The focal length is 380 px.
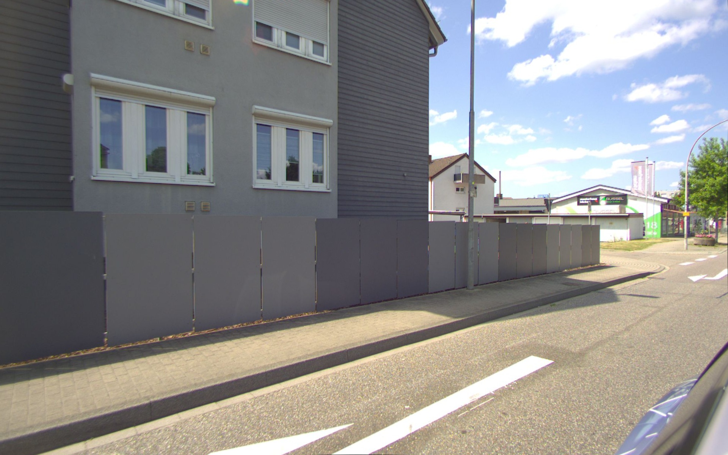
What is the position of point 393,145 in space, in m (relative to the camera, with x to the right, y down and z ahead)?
(1.00, -2.20, 10.98)

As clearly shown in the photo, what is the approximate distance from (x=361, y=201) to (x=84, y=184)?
247 inches

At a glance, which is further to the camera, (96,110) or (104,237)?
(96,110)

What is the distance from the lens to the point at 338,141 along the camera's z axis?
9788mm

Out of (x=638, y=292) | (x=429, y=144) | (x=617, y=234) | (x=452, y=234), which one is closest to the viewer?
(x=452, y=234)

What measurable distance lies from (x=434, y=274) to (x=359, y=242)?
2111mm

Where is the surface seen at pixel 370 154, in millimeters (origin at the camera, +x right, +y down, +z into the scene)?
(313, -1830, 10439)

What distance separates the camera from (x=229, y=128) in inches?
269

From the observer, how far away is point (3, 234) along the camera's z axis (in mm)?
3545

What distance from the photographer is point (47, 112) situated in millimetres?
6159

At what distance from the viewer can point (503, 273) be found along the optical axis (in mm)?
9406

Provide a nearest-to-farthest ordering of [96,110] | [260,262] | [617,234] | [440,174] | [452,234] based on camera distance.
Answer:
[260,262]
[96,110]
[452,234]
[617,234]
[440,174]

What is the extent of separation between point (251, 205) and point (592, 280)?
29.0 feet

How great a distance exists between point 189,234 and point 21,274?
158 cm

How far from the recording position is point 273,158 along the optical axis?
24.5ft

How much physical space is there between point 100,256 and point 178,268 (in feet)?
2.59

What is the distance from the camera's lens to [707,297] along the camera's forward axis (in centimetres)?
802

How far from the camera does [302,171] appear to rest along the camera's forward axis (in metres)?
7.84

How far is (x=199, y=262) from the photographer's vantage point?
4.71 m

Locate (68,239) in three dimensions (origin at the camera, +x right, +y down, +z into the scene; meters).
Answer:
(-2.97, 0.16, 3.84)

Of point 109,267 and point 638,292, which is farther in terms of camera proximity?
point 638,292

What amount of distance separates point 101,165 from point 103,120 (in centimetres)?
76

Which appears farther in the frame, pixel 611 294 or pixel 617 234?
pixel 617 234
